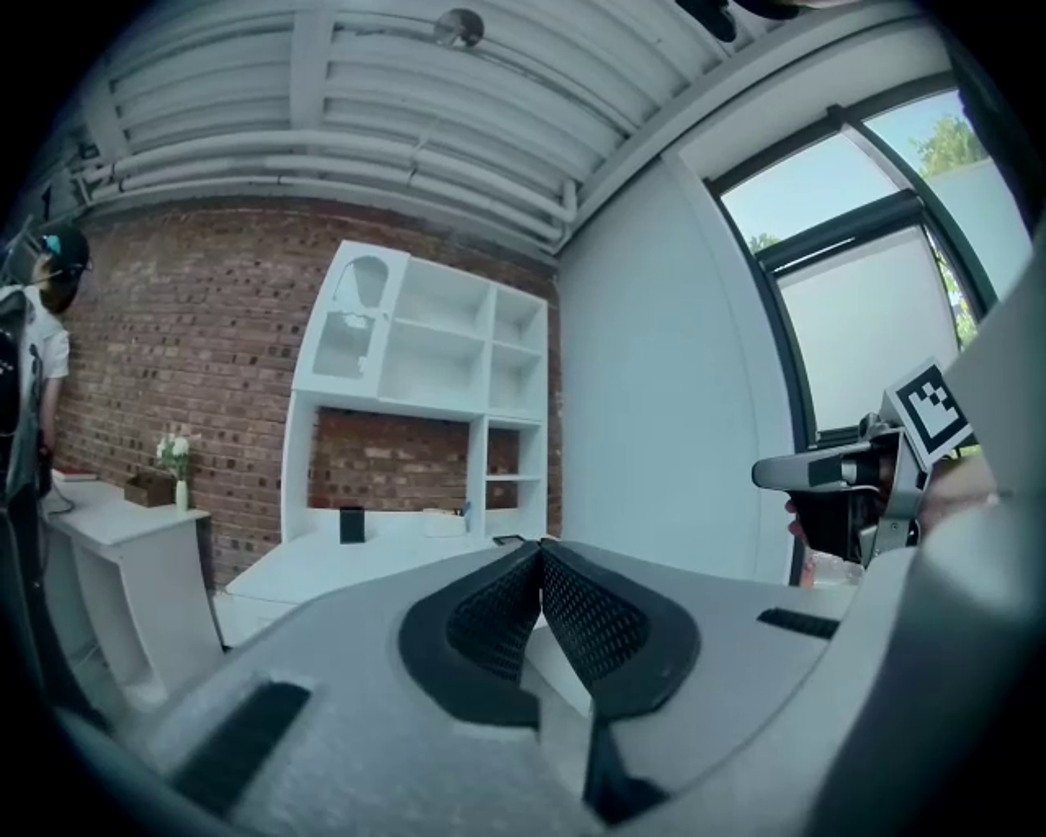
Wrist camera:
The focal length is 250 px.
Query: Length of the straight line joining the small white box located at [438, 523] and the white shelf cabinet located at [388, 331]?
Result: ~0.759 metres
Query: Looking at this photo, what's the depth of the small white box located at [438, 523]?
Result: ~0.901 metres
